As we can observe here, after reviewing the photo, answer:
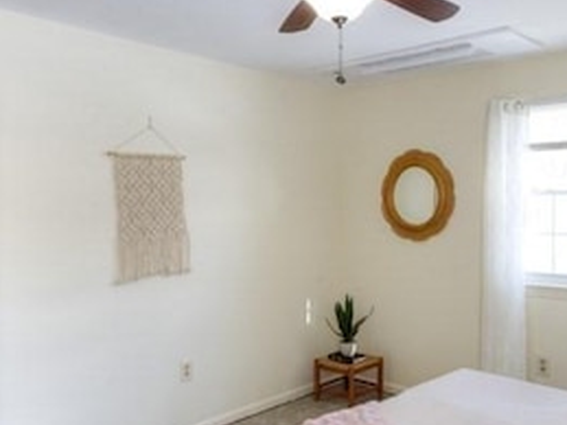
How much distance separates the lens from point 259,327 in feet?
13.7

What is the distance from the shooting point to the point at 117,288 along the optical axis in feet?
11.2

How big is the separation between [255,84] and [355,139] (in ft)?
3.14

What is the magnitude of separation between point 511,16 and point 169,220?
221 centimetres

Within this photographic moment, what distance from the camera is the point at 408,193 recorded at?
4318 mm

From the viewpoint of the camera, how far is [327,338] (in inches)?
183

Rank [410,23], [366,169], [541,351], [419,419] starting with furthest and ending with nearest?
1. [366,169]
2. [541,351]
3. [410,23]
4. [419,419]

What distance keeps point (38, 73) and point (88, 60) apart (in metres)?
0.28

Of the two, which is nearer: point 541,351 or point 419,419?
point 419,419

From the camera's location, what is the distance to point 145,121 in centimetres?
357

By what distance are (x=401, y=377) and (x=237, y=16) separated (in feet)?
9.26

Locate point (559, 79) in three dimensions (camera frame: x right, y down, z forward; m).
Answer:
(1.71, -0.81, 3.53)

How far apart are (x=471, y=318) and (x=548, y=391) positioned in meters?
1.43

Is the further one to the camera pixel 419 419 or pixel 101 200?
pixel 101 200

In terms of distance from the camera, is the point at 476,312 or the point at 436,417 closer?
the point at 436,417

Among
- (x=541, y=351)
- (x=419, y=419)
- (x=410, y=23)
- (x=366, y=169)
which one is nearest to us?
(x=419, y=419)

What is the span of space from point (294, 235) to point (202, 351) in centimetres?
112

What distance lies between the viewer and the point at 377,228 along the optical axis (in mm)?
4521

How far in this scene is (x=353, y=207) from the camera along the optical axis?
470 centimetres

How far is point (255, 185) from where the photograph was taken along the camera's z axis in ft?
13.6

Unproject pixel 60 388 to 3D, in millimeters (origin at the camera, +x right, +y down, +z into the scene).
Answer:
(-1154, 937, 3175)

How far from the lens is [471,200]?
155 inches

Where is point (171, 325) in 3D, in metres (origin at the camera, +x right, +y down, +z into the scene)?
(-0.67, 0.71, 3.68)
